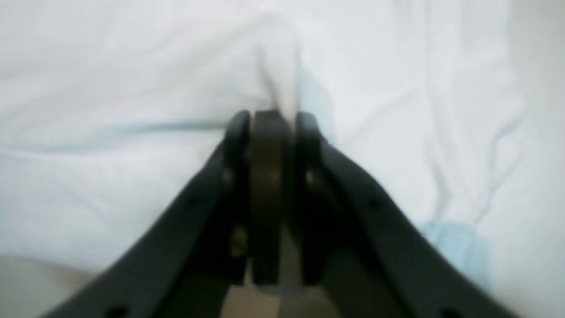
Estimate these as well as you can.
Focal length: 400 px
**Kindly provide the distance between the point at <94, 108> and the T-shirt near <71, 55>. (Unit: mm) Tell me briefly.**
About 24 mm.

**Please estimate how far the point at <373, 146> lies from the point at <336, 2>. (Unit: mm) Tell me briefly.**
My estimate is 55 mm.

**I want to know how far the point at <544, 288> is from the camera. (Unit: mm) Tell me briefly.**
Roughly 140 mm from the viewpoint.

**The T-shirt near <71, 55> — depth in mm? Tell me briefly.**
That's 160 mm.

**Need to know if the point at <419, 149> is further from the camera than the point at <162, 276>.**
Yes

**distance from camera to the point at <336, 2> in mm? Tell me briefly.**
Estimated at 148 mm.

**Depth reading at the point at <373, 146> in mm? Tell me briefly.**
It's about 146 mm away.

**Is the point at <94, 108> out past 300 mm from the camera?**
No

